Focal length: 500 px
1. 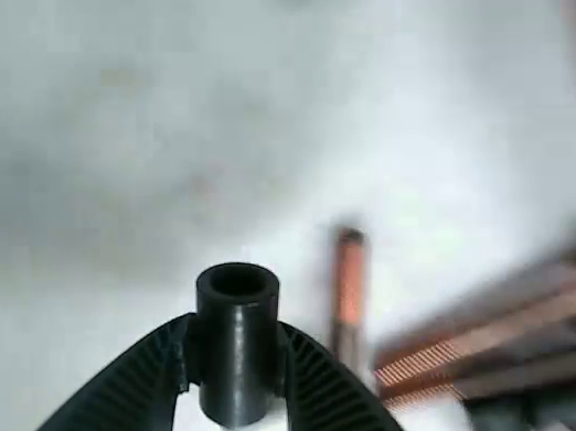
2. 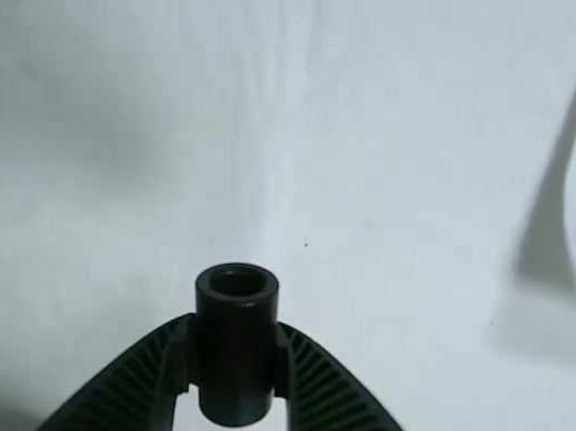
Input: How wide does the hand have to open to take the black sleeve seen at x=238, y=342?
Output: Roughly 2.2 centimeters.
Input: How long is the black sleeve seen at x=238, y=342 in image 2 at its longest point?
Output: Roughly 4.5 centimeters.
